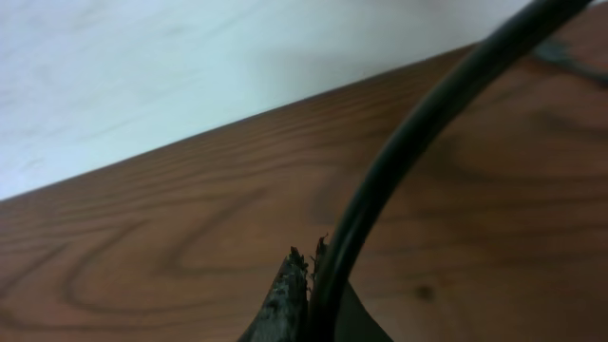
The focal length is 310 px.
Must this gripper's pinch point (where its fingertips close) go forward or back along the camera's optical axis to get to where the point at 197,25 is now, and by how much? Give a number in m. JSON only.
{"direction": "forward", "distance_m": 0.070}

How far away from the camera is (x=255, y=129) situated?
0.877ft

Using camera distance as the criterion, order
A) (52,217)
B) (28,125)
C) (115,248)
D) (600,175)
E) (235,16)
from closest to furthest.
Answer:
(235,16) < (600,175) < (28,125) < (115,248) < (52,217)

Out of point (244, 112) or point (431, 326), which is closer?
point (431, 326)

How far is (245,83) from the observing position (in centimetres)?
22.2

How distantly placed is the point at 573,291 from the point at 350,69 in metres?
0.20

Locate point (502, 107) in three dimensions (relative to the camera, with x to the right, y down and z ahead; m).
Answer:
(0.145, -0.044, 0.220)

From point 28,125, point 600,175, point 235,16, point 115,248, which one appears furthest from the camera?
point 115,248

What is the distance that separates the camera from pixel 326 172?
24.2cm

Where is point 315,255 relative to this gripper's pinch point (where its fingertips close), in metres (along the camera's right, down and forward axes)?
(0.011, 0.028, 0.133)

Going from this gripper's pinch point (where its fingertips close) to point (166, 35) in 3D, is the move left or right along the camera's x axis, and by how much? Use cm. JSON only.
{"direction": "left", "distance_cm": 7.3}

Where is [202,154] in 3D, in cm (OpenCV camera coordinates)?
(-8.8, -1.4, 27.5)

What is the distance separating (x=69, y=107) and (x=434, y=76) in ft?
0.87

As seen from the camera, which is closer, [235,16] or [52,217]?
[235,16]

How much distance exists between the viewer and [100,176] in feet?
0.98

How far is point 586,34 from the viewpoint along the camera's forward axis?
21.7cm

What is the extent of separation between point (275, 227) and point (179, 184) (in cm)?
10.0

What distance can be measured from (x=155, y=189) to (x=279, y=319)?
0.25 metres

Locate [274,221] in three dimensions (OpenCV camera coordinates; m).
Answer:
(-0.021, 0.041, 0.243)

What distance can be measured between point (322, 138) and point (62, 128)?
19.7 cm

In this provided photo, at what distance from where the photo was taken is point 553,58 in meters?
0.22

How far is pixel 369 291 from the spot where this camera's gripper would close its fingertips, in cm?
13.6

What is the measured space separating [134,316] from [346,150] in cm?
22.2

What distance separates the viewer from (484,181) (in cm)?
21.1

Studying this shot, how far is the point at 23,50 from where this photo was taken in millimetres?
159

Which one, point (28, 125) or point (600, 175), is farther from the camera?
point (28, 125)

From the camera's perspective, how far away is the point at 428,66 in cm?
23.9
